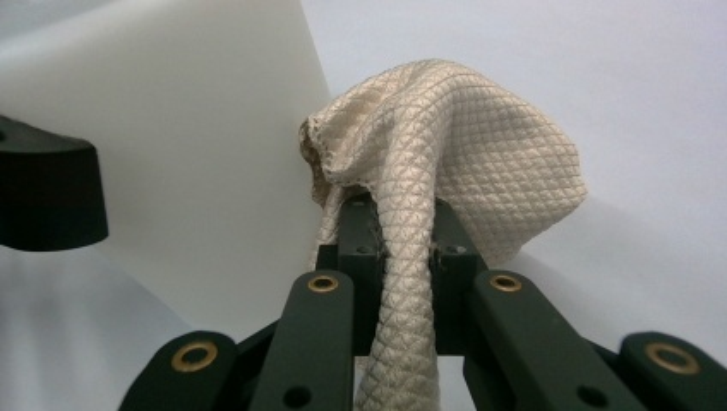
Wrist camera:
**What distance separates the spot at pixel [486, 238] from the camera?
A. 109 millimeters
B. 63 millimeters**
A

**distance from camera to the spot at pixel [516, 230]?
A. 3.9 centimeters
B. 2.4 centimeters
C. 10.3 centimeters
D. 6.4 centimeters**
C

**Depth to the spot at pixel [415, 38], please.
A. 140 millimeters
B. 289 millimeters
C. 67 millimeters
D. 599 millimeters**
B

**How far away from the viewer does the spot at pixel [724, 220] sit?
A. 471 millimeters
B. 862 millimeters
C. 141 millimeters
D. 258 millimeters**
C

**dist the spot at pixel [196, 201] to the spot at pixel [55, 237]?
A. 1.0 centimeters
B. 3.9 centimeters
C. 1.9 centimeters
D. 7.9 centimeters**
B

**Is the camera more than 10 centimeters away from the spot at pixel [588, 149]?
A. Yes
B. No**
A

